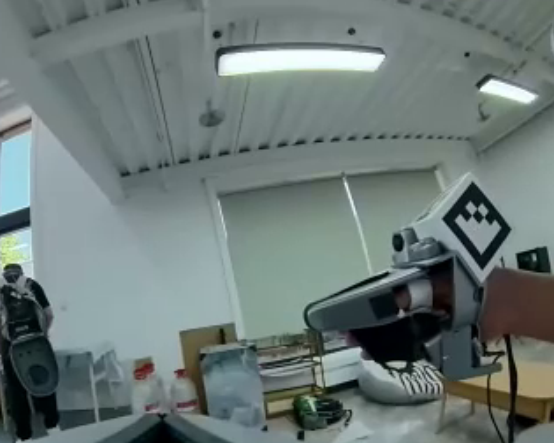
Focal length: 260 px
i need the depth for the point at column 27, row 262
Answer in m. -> 2.458 meters
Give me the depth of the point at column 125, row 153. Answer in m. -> 2.452 meters
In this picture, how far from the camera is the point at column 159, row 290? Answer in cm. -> 253.3 centimeters
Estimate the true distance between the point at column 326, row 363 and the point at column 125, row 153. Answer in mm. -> 3059 millimeters
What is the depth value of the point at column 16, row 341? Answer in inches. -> 40.1 inches
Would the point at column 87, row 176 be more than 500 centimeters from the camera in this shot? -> no
